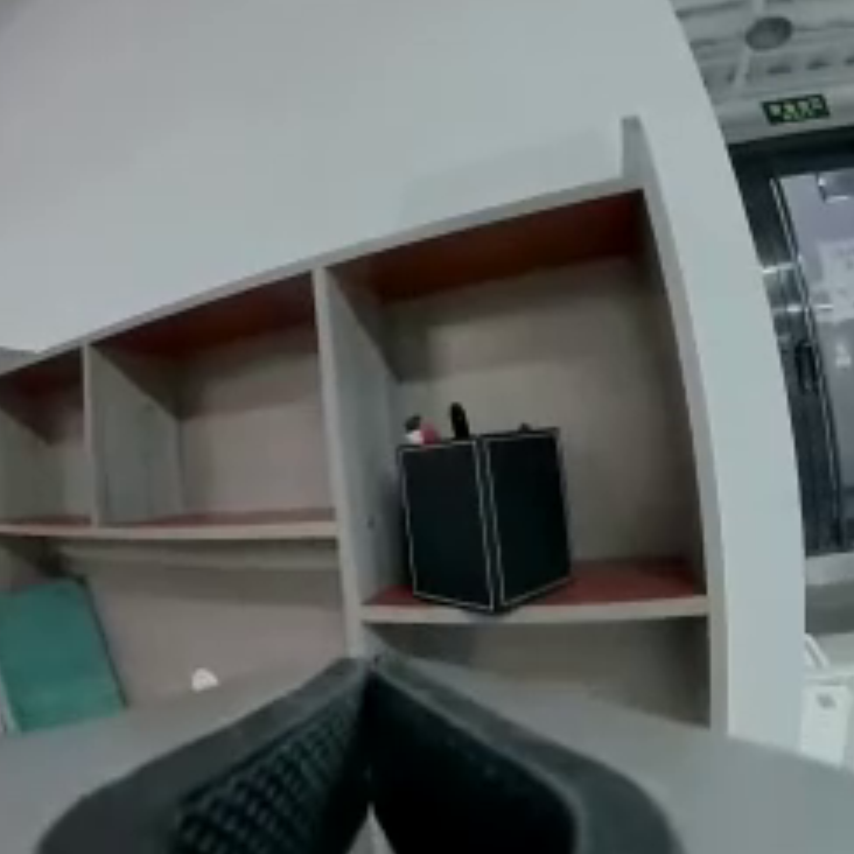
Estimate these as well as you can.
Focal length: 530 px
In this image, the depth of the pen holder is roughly 325 millimetres.
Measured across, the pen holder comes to 116 millimetres.
